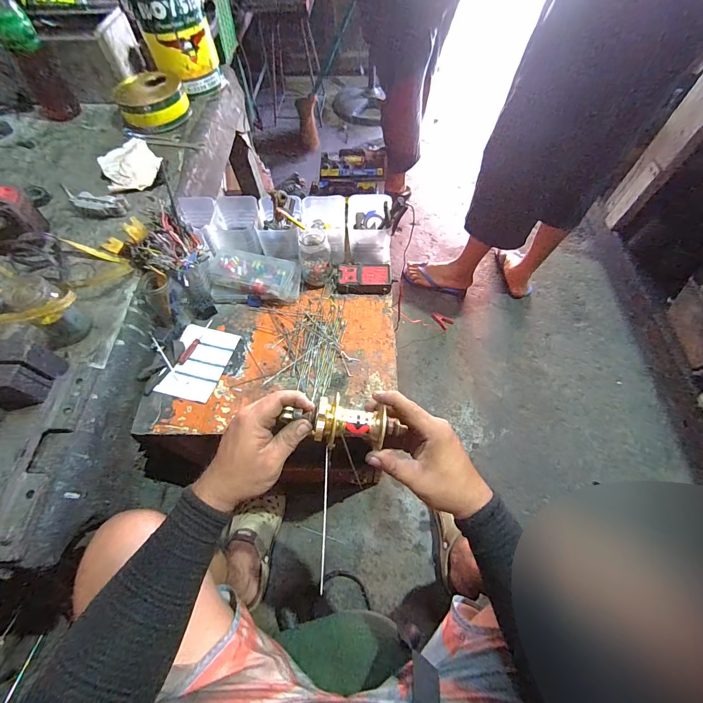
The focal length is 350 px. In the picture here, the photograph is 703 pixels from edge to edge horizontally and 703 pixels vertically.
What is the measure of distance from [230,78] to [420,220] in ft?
2.739

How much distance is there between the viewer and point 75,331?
557mm

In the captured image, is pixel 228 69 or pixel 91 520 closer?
pixel 91 520

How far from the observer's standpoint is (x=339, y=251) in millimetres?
711

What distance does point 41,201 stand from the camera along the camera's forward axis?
0.730m

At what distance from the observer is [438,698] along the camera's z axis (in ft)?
1.362

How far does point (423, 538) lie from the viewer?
2.962 feet

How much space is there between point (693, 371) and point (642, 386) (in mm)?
143

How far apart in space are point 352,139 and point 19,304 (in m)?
1.723

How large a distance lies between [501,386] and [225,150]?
3.610 feet

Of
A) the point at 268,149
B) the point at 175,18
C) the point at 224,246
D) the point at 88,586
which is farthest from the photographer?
the point at 268,149

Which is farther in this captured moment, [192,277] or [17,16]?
[17,16]

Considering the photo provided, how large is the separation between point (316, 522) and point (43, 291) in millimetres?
780

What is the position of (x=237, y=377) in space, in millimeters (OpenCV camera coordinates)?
(-201, 46, 612)

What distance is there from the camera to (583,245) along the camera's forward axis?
1.419 meters

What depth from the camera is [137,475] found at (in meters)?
0.588

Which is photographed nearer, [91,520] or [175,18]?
[91,520]

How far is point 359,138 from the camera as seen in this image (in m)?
1.788

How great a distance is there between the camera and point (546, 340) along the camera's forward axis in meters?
1.220

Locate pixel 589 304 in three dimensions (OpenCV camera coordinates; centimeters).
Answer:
(85.6, -16.9, 125.0)

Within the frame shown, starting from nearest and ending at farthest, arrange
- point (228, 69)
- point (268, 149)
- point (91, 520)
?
1. point (91, 520)
2. point (228, 69)
3. point (268, 149)

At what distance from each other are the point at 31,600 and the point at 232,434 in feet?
2.451

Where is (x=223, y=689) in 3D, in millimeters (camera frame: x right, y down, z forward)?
(-148, 389, 399)
